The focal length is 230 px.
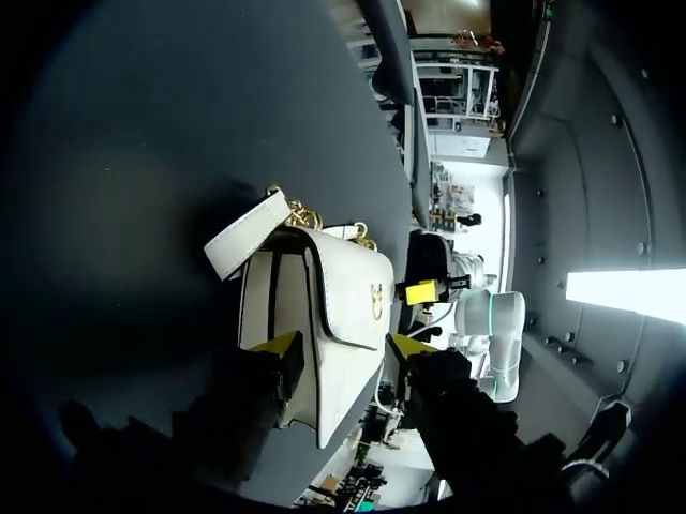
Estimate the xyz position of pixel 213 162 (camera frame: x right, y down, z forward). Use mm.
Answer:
(-70, -50, 102)

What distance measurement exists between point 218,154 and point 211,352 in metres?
0.11

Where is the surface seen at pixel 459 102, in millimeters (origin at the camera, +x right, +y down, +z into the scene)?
(2132, -2793, 3051)

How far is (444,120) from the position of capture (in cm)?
369.4

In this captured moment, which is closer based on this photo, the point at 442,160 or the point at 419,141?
the point at 419,141

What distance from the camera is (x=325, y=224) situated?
22.7cm

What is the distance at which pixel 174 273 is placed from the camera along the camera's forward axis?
88 millimetres

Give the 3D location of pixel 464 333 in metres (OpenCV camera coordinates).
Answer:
(0.290, 0.188, 0.462)

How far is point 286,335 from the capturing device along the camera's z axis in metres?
0.10

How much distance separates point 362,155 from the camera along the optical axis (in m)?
0.31

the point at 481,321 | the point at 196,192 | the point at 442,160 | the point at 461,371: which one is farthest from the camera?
the point at 442,160

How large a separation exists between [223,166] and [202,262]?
0.06 m

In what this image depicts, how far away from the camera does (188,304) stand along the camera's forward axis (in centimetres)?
9.6

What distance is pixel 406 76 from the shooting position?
778 millimetres

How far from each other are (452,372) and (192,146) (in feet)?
0.52

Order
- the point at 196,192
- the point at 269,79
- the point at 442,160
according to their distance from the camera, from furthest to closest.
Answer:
the point at 442,160 → the point at 269,79 → the point at 196,192

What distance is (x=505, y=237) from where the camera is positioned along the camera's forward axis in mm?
4403

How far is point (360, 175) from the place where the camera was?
30.8 centimetres

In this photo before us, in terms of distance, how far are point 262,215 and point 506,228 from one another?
589.7 centimetres

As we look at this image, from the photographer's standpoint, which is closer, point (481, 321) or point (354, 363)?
point (354, 363)

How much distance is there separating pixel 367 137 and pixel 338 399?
0.34 metres

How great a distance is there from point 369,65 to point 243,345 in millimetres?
1974
